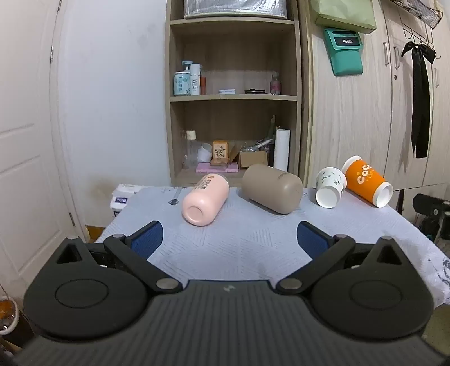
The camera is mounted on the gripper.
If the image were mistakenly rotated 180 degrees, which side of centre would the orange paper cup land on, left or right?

Left

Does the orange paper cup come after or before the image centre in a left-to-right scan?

After

